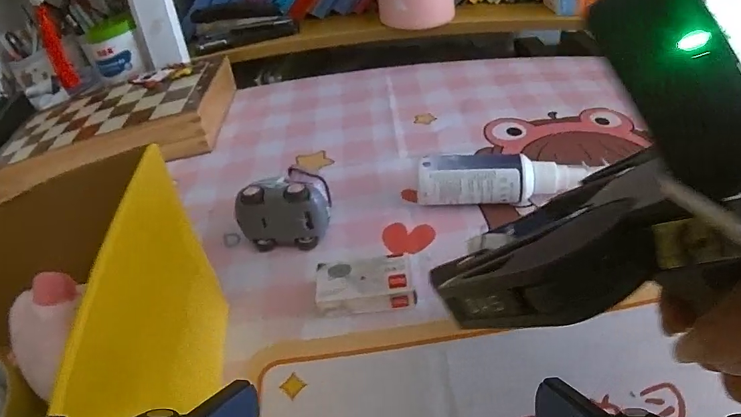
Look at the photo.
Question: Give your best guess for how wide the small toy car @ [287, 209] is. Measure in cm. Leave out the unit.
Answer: 4.3

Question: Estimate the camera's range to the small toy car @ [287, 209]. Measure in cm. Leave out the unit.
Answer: 29.9

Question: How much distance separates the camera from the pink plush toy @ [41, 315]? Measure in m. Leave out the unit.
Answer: 0.181

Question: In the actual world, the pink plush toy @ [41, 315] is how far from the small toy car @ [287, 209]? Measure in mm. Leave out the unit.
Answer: 160

